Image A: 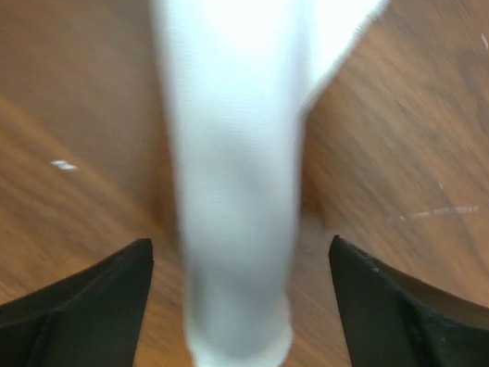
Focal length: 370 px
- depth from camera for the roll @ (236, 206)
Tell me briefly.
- 13.0 centimetres from the camera.
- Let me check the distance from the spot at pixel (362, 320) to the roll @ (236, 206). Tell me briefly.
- I get 5.6 centimetres.
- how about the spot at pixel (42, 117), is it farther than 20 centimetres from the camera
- No.
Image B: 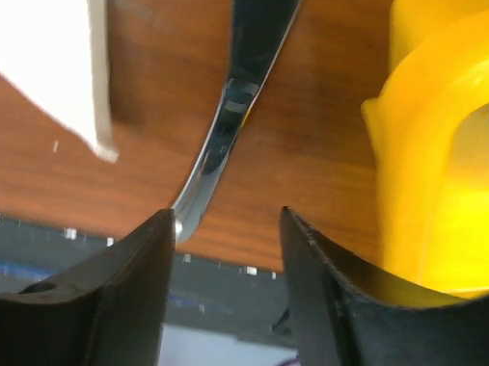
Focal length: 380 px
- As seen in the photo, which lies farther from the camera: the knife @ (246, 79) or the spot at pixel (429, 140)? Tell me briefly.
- I'd go with the knife @ (246, 79).
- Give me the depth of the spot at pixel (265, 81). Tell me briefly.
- I'd say 13.9 centimetres.
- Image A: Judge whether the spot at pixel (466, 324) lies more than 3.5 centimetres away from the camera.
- Yes.
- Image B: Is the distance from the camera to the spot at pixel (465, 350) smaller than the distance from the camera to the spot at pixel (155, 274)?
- Yes.
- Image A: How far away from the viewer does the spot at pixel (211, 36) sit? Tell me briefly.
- Depth: 11.5 centimetres.
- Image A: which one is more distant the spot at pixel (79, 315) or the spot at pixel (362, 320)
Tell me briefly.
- The spot at pixel (362, 320) is further.
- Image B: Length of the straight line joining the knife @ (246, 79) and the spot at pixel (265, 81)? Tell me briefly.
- Estimated: 0.7 centimetres.
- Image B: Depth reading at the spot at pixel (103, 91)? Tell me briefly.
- Roughly 13.6 centimetres from the viewpoint.
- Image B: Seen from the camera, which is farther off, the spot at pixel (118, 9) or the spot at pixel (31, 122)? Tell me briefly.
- The spot at pixel (31, 122) is deeper.
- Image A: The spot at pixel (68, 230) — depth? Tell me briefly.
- Approximately 16.5 centimetres.
